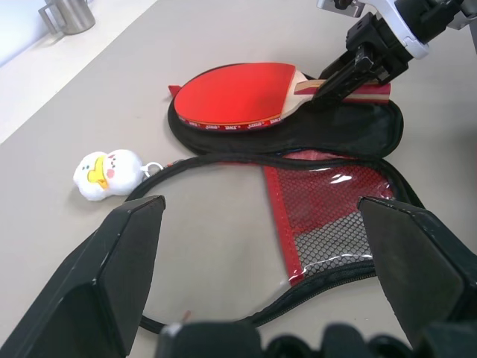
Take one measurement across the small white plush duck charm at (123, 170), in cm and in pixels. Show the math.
Physical span ≈ 7.9 cm
Endpoints: (74, 180), (159, 164)
Span in pixels = sqrt((159 - 74)^2 + (180 - 164)^2) = 86 px
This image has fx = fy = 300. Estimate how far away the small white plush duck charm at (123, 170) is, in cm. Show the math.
Depth = focal length * physical span / span in pixels = 300 * 7.9 / 86 = 27.6 cm
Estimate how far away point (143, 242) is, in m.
0.081
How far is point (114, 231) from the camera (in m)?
0.069
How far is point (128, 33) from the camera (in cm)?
54.8
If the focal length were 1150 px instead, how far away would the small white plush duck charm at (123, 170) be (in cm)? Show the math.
Depth = focal length * physical span / span in pixels = 1150 * 7.9 / 86 = 105.6 cm
